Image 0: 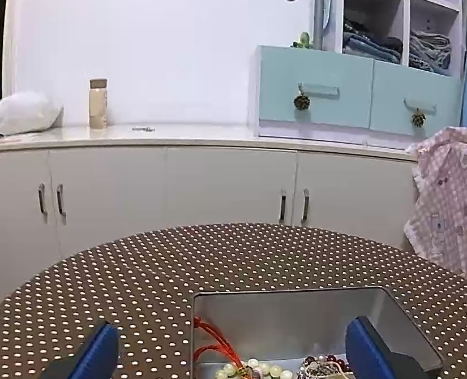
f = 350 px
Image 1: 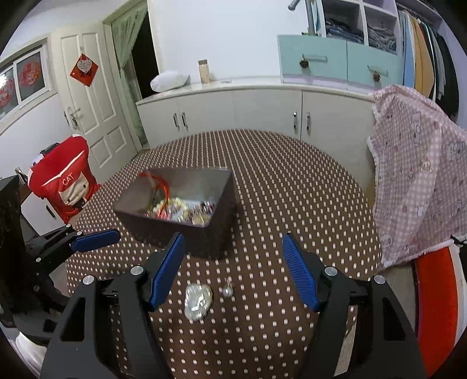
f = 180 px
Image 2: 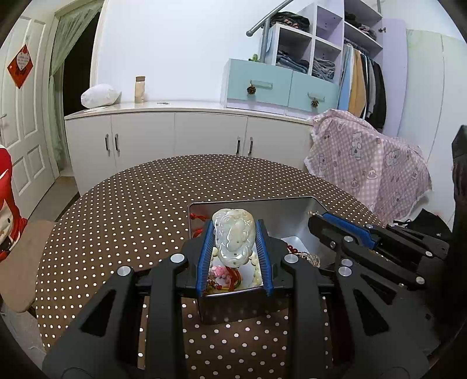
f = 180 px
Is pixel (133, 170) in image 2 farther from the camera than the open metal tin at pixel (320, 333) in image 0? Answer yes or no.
yes
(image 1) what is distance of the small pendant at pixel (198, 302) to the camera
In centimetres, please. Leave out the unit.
15.5
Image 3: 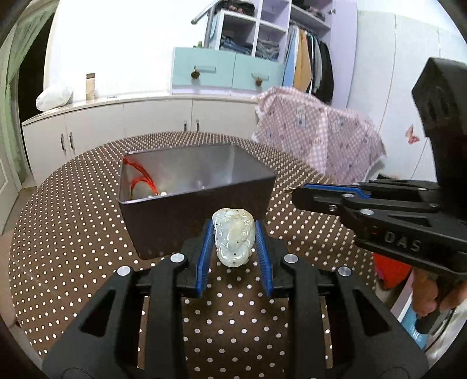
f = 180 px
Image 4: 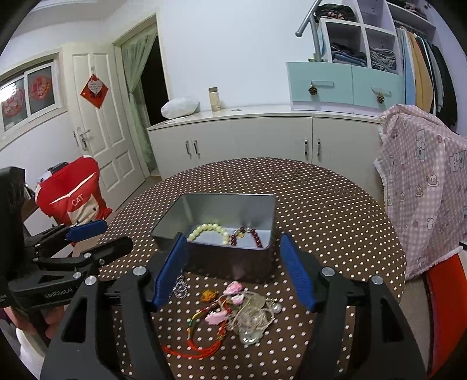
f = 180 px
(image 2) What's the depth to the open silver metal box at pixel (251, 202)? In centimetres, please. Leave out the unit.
17.6
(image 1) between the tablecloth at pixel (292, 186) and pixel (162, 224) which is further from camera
tablecloth at pixel (292, 186)
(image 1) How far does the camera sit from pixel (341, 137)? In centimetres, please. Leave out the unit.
80.8
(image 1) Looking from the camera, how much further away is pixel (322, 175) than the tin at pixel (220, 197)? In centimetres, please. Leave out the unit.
10.8
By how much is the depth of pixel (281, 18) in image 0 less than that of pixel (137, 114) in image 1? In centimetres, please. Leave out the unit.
71.2
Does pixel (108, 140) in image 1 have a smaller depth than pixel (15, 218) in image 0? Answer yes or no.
no
